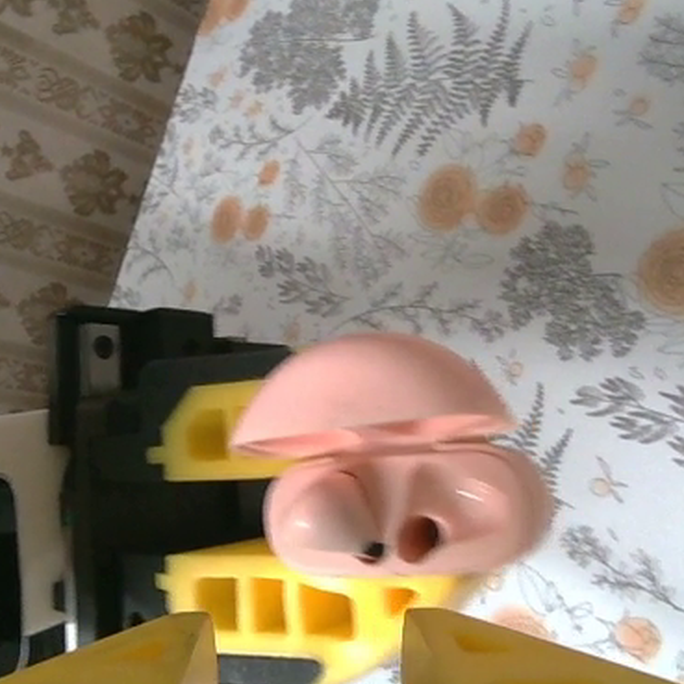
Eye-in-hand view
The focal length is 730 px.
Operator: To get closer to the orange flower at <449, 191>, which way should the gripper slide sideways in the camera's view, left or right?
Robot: Right.
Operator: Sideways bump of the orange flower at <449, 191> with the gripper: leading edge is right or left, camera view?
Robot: Right.
